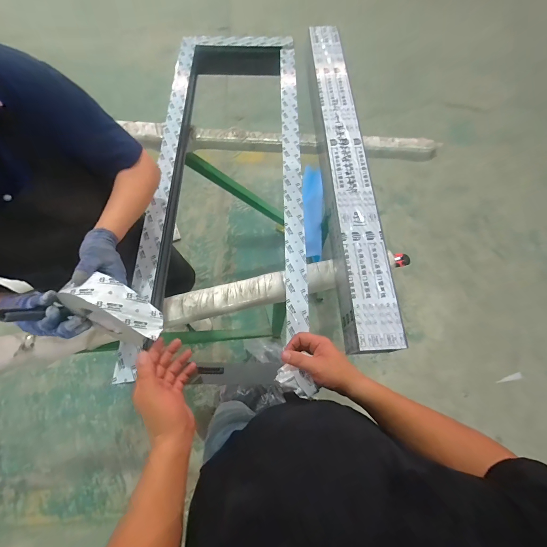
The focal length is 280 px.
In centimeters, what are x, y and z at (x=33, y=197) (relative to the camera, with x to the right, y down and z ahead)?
(-43.6, -13.8, 50.1)

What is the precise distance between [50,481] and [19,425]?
1.014ft

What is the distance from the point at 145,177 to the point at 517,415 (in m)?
1.90

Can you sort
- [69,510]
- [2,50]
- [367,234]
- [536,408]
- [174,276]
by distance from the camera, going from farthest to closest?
1. [536,408]
2. [69,510]
3. [174,276]
4. [367,234]
5. [2,50]

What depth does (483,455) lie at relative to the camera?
392 mm

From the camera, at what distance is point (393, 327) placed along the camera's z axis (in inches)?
23.78

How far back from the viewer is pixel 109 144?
53.1cm

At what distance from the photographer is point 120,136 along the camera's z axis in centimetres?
54.2

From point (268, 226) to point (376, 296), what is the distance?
4.047ft

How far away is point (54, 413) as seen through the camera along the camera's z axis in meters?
1.32

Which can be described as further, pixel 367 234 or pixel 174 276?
pixel 174 276

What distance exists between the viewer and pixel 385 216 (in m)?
1.74

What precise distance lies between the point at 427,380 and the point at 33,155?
1.68 m

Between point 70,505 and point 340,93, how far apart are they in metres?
1.93

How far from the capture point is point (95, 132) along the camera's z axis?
0.51m

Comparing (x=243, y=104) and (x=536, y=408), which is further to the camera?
(x=243, y=104)

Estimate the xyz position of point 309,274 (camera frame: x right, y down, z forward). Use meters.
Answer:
(0.100, 0.003, 0.771)

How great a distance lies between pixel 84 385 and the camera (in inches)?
53.90

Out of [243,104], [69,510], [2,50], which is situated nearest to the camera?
[2,50]

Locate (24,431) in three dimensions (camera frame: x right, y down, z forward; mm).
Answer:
(-1169, 742, 1294)

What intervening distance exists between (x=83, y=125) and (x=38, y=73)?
8.5 centimetres

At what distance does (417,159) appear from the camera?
0.96 meters
